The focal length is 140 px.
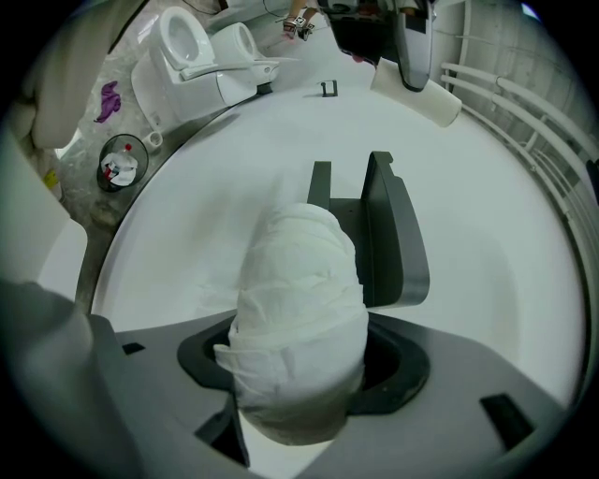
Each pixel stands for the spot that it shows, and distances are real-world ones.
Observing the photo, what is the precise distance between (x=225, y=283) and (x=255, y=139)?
1.581 ft

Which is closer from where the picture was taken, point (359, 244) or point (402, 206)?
point (402, 206)

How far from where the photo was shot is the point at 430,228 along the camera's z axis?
0.173 meters

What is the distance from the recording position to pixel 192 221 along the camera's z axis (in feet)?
0.902

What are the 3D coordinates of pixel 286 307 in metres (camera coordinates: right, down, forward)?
(-0.006, 0.032, 0.063)

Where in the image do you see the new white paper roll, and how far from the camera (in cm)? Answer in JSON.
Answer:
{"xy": [299, 328], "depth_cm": 5.8}

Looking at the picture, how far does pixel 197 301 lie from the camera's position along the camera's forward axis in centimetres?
18.1

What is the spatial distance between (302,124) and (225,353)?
1.959ft

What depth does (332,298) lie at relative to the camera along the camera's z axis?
68 millimetres

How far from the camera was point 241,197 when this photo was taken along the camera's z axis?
0.276 metres

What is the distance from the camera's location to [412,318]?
127mm

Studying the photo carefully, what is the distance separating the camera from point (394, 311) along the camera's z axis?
136 millimetres

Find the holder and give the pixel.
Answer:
(388, 239)

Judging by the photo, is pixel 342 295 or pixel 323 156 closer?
pixel 342 295

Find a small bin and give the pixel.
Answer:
(123, 164)

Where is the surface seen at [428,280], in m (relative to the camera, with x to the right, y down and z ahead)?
(0.084, 0.026, 0.071)

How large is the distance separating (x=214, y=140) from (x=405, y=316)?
87.9 centimetres

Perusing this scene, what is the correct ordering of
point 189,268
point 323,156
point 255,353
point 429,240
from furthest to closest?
point 323,156
point 189,268
point 429,240
point 255,353

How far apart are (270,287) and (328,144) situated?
383mm

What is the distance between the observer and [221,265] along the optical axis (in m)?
0.206
